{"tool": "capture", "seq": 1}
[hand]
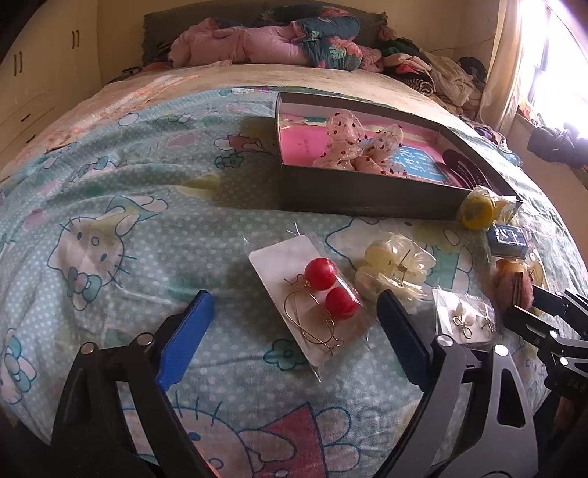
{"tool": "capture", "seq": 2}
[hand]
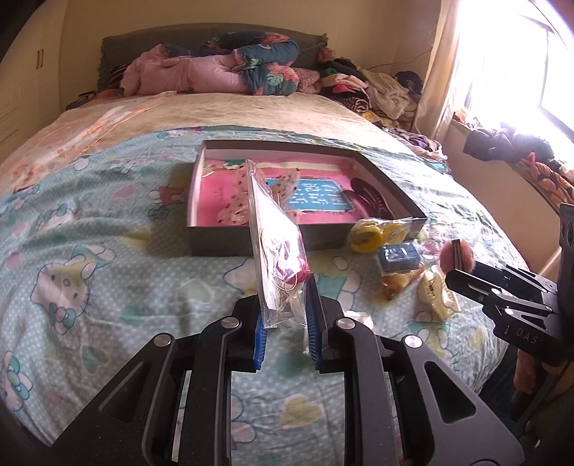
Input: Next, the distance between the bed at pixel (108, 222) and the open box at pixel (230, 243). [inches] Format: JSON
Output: {"result_in": 6.3}
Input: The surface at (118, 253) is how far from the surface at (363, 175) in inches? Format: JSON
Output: {"result_in": 16.3}
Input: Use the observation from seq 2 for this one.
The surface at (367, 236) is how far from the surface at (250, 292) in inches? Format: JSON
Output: {"result_in": 5.2}
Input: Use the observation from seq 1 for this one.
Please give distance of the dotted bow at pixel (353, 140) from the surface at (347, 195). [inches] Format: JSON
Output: {"result_in": 3.3}
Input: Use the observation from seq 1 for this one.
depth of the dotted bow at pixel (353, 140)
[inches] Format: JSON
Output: {"result_in": 7.9}
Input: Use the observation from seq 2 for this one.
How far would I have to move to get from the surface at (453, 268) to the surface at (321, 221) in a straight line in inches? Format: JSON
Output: {"result_in": 6.6}
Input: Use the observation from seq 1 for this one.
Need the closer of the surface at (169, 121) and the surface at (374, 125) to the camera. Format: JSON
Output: {"result": "surface at (169, 121)"}
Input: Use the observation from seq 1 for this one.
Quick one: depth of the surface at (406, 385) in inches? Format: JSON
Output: {"result_in": 3.6}
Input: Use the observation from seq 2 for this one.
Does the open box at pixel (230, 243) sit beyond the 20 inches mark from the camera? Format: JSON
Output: {"result": false}
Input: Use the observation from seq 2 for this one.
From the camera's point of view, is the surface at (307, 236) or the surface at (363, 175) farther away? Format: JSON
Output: {"result": "surface at (363, 175)"}
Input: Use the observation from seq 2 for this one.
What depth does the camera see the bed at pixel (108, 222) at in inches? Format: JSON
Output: {"result_in": 7.8}
